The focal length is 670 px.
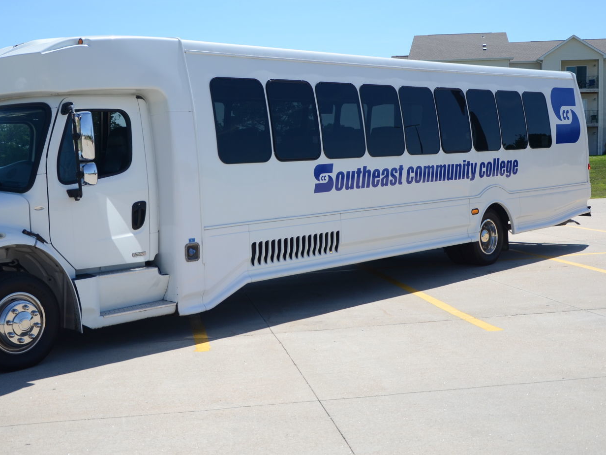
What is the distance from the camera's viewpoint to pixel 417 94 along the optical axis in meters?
9.75

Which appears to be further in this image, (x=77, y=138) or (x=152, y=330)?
(x=152, y=330)

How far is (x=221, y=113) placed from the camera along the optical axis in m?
7.35

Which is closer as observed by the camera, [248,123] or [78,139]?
[78,139]

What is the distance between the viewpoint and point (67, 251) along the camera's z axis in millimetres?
6324

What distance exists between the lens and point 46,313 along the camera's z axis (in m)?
6.17

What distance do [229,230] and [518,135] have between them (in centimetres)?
613

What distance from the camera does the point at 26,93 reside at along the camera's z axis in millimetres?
6427

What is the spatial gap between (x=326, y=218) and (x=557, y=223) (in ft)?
18.7

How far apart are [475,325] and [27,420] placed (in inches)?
184

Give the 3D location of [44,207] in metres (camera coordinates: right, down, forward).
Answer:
(-2.41, -0.19, 6.14)

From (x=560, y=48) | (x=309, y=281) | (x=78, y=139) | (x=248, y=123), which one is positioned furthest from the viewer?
(x=560, y=48)

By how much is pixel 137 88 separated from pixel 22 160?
4.37 ft

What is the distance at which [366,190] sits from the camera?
8.89 m

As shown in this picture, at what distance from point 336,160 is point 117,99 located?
2.95m

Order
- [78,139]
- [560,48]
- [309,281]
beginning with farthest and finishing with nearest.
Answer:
[560,48] > [309,281] > [78,139]

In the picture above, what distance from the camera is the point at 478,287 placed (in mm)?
9572

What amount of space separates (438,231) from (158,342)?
4749 millimetres

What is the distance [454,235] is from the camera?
34.1 feet

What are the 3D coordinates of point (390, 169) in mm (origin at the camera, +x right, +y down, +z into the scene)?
(1191, -795, 9232)

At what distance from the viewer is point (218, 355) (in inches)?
258

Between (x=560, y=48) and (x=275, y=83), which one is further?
(x=560, y=48)

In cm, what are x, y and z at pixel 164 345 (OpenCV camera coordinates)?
(-145, 123, 700)
